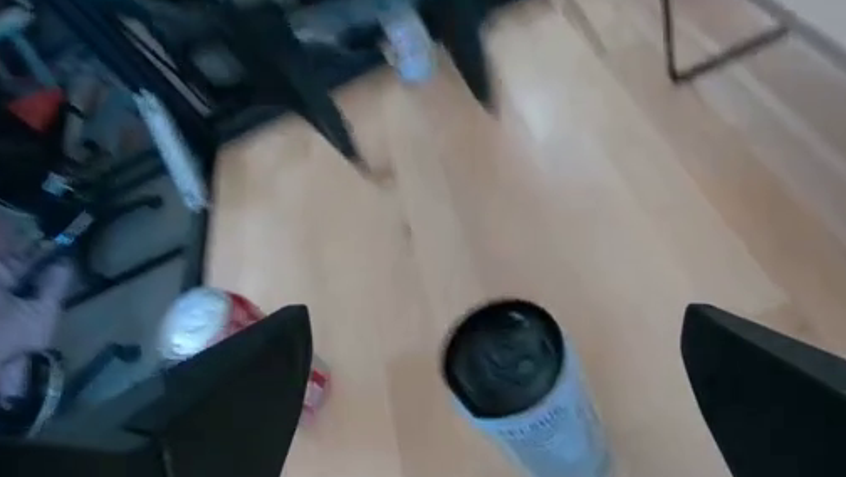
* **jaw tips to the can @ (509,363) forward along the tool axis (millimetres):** 101
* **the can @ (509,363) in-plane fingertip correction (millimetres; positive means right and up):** [+15, -69]
